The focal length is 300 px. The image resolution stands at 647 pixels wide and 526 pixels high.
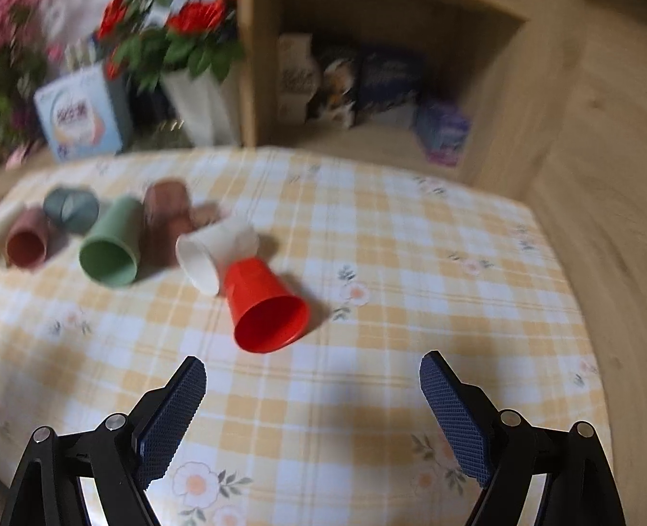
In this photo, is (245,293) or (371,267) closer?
(245,293)

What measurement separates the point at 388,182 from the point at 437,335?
0.274 m

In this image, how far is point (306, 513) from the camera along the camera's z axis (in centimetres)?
16.0

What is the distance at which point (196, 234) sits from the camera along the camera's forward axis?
0.853 ft

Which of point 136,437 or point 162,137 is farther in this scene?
point 162,137

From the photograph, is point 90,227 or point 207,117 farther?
point 207,117

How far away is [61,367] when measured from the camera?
0.203 metres

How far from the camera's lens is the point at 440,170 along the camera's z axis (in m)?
0.569

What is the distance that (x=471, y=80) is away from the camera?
478 mm

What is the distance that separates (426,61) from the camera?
59.2 centimetres

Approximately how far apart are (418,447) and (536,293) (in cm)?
27.9

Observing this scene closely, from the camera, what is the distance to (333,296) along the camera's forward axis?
0.299 meters

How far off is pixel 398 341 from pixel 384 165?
33.9cm

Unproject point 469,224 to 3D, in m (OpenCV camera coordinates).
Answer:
(0.224, -0.061, 0.413)

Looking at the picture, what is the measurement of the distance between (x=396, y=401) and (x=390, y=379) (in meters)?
0.022

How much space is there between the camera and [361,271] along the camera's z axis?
32.6cm

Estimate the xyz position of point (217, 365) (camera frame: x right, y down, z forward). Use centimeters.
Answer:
(-9.3, 9.0, 23.8)

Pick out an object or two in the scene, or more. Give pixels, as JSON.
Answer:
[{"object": "red cup", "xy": [265, 304]}]
